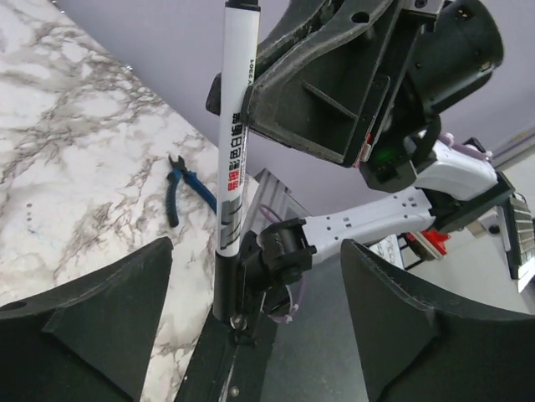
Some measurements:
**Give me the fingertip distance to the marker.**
3.7 inches

